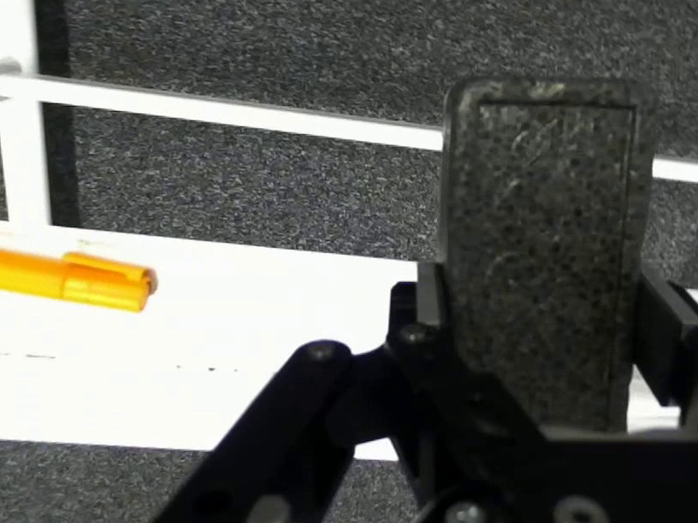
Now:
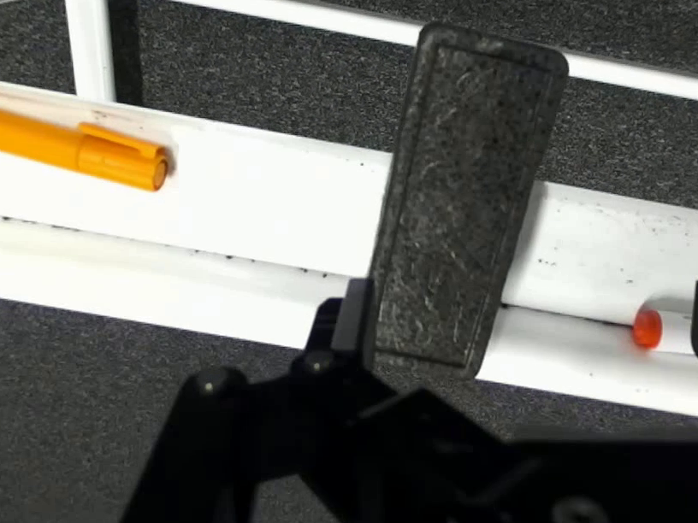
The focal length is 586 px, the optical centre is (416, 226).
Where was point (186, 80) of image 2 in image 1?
[125, 184]
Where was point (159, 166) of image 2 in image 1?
[144, 287]
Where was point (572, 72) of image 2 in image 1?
hidden
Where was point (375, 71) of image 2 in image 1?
[316, 163]
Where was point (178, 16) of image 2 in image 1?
[115, 123]
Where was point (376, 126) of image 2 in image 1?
[320, 216]
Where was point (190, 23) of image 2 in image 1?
[127, 129]
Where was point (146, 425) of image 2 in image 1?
out of view
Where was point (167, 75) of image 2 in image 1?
[104, 180]
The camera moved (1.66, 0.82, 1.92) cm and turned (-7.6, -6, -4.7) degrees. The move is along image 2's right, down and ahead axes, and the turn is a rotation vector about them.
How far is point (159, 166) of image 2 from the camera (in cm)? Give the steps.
Same point in image 1: (144, 287)
Lens distortion: small
With the camera's turn undone = (144, 287) rotated by (7.6, 6, 4.7) degrees = (215, 189)
Disparity in x = 215 - 159 = 56 px
Pixels from centre = 215 - 416 = -201 px
Depth = (focal length × move right - pixels from centre × move ahead) / disparity = (586 × 1.66 - (-201) × 1.92) / 56 = (972.76 - (-385.92)) / 56 = 1358.68 / 56 = 24.3 cm
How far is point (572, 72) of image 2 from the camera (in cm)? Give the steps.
Same point in image 1: hidden, so can't triangulate
Depth by eye ≈ 81.8 cm
